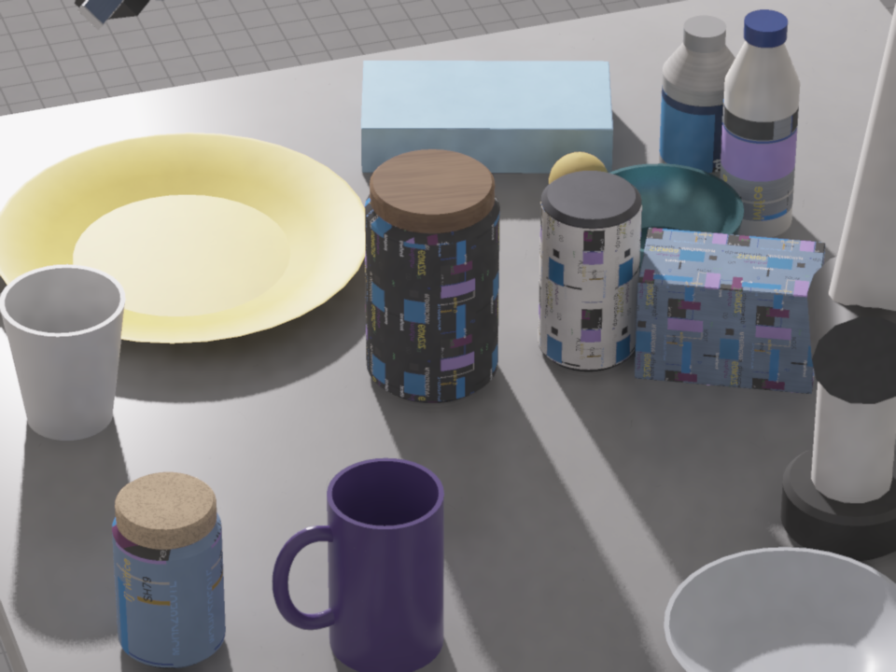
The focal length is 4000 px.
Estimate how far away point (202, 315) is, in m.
2.71
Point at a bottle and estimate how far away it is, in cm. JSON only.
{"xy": [762, 125], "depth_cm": 274.3}
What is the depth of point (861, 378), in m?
2.42
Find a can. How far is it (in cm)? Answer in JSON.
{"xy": [589, 270], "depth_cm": 261.4}
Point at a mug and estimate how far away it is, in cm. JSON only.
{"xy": [377, 567], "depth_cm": 236.2}
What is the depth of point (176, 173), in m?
2.85
